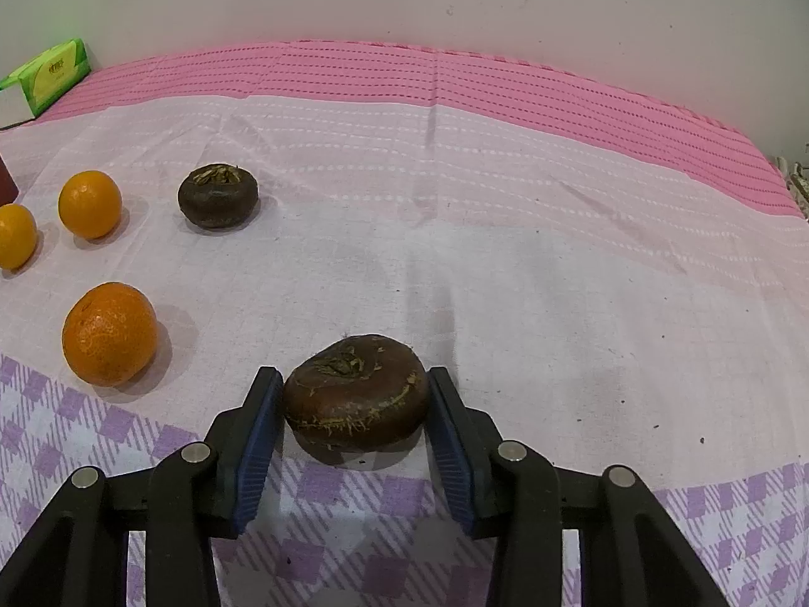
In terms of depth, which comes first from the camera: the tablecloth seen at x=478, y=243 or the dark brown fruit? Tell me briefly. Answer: The dark brown fruit.
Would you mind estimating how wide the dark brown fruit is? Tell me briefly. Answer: 40 millimetres or so.
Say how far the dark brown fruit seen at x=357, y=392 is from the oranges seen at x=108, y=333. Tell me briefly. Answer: Just about 81 millimetres.
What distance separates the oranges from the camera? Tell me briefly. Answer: Close to 106 millimetres.
